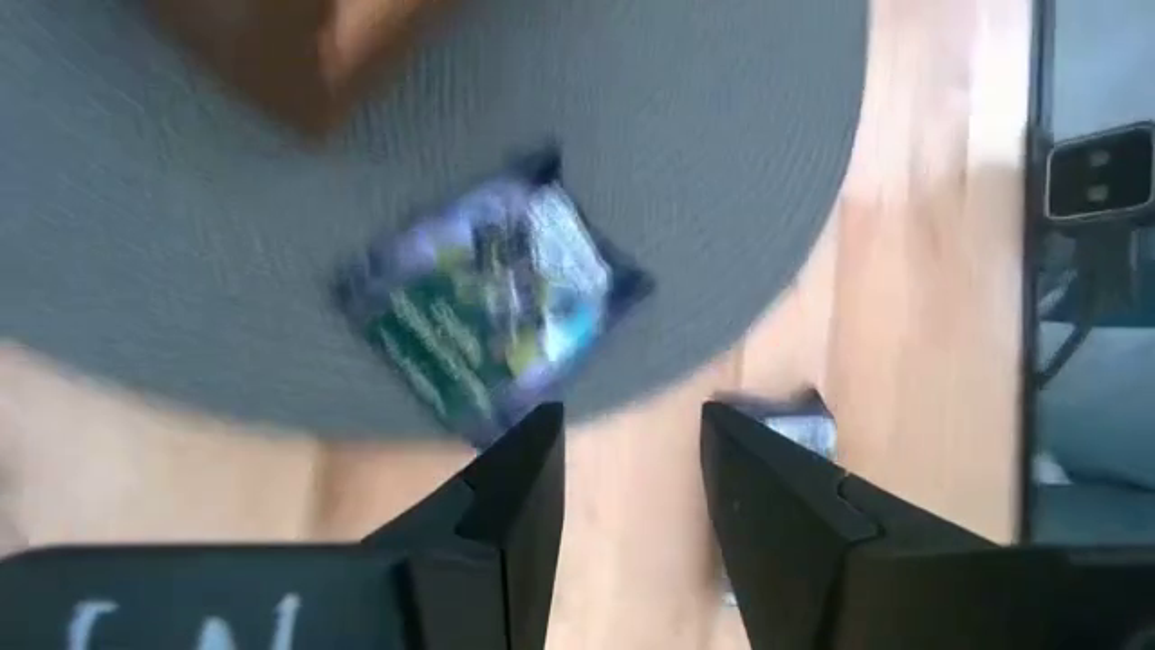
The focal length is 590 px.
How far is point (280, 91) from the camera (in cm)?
14.2
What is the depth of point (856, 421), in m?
0.246
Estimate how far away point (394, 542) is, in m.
0.058
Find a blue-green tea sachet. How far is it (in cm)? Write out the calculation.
Position in the image: (488, 311)
Edges: (395, 369), (588, 227)
Size in the image = √((588 - 395)² + (369 - 227)²) = 240 px
Actual size ≈ 6.5 cm
Depth = focal length · actual size / size in the image = 590 · 6.5 / 240 = 16.0 cm
